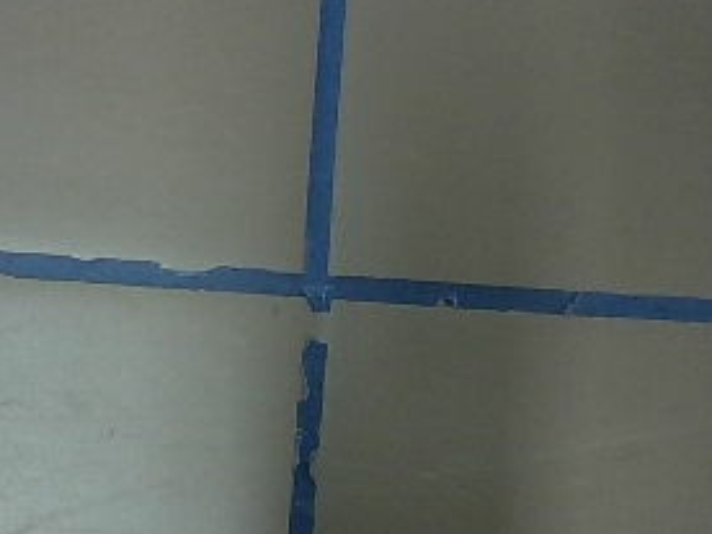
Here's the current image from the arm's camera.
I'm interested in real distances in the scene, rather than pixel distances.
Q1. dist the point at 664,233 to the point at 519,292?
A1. 6.3 cm

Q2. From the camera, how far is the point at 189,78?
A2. 47.0 cm

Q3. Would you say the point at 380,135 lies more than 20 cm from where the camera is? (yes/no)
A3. Yes

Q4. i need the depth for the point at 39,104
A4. 46.4 cm

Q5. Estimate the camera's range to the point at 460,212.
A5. 48.2 cm

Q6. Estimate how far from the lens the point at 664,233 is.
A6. 49.1 cm

